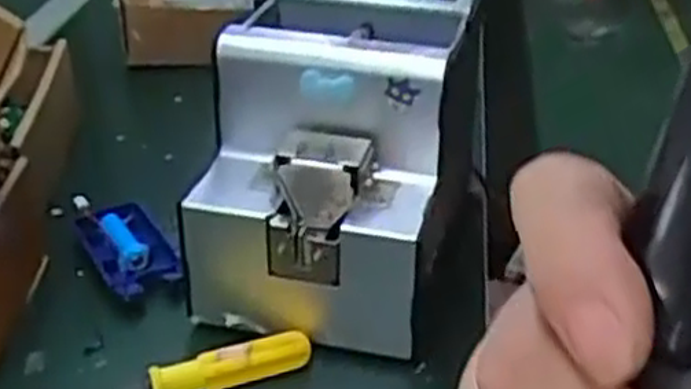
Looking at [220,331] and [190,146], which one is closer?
[220,331]

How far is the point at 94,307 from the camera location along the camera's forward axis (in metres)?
0.522

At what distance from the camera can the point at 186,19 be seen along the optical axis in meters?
0.777

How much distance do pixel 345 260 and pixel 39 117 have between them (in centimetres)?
33.2

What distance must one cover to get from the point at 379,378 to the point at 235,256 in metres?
0.097

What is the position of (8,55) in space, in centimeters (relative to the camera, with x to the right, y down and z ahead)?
(-17.3, -7.1, 48.6)

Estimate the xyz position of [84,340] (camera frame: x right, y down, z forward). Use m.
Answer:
(-0.139, 0.077, 0.507)

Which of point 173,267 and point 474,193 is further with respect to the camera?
point 474,193

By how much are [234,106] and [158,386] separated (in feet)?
0.488

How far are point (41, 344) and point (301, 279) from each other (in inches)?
5.75

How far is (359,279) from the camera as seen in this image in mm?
471

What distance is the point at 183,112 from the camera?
0.761 meters

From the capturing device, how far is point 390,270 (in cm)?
46.1

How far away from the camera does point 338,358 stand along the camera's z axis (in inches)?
19.49

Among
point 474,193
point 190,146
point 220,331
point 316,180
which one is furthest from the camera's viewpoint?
point 190,146

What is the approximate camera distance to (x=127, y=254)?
0.560 meters

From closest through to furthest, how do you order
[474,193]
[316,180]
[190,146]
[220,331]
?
1. [316,180]
2. [220,331]
3. [474,193]
4. [190,146]

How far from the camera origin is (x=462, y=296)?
0.657 meters

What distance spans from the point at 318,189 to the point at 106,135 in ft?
0.981

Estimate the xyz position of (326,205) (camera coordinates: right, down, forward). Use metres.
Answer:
(-0.009, 0.005, 0.465)

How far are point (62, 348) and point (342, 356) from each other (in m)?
0.148

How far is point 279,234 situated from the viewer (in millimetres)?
469

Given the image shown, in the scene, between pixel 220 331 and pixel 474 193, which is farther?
pixel 474 193
